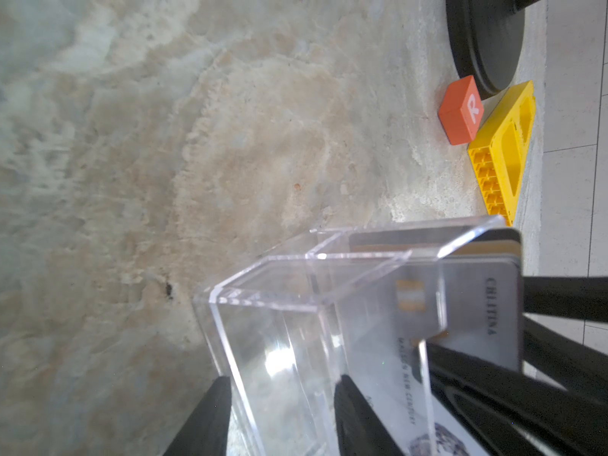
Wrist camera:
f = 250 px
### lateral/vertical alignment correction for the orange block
130 millimeters right, 85 millimeters up

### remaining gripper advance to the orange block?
about 137 millimeters

